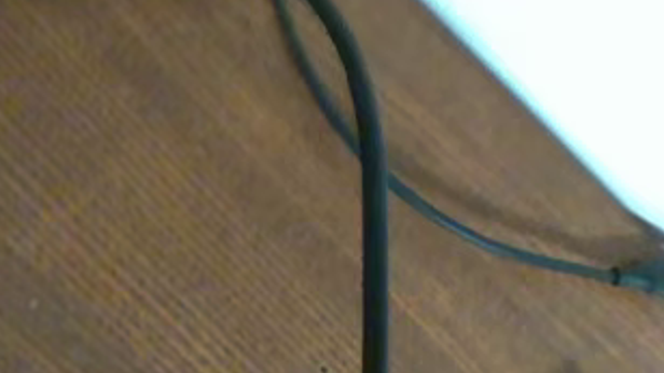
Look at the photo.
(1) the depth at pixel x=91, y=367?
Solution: 0.189 m
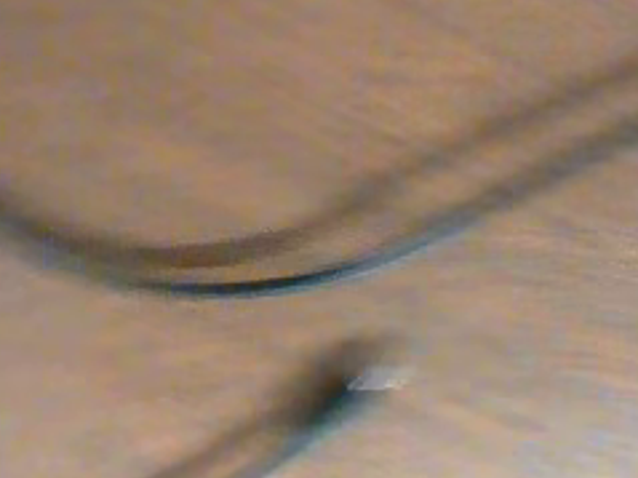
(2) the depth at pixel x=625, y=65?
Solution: 0.197 m
